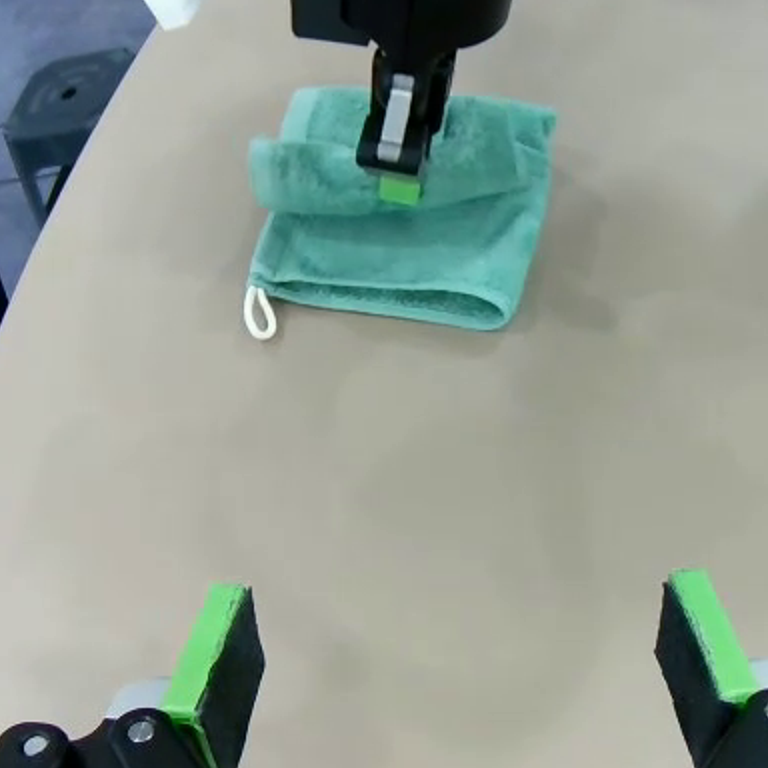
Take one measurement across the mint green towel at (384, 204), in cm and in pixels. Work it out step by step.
True size ≈ 17.6 cm
Edges: (254, 192), (543, 219)
Size in pixels = √((543 − 254)² + (219 − 192)²) = 290 px
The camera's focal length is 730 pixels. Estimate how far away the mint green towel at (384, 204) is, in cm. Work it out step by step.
Distance = focal length × true size ÷ size in pixels = 730 × 17.6 ÷ 290 = 44.3 cm
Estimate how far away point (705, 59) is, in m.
0.553
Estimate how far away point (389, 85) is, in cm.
28.4
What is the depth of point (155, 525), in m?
0.367
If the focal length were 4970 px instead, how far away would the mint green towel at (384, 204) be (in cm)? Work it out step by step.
Distance = focal length × true size ÷ size in pixels = 4970 × 17.6 ÷ 290 = 301.6 cm
